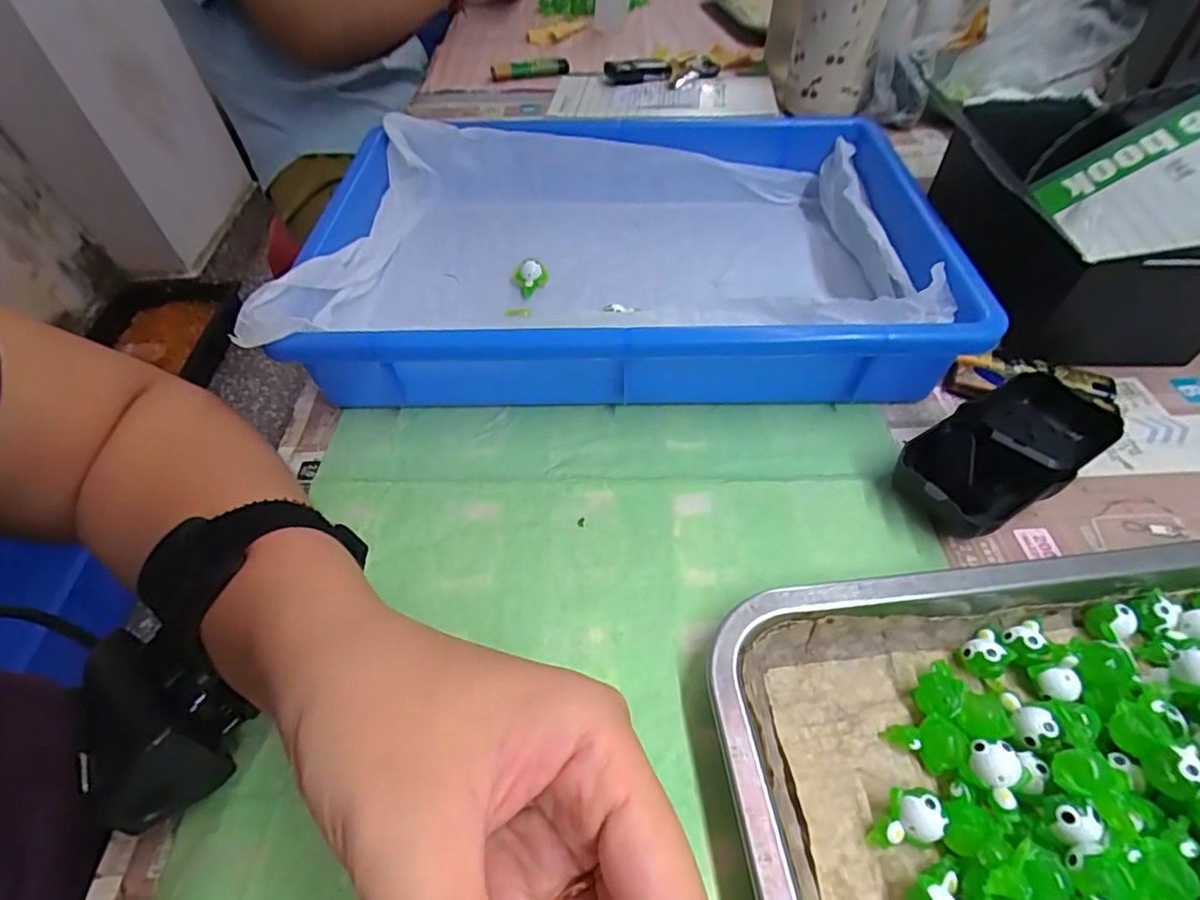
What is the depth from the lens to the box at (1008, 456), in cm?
27.5
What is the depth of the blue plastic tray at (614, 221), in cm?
37.3
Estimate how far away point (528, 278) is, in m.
0.382
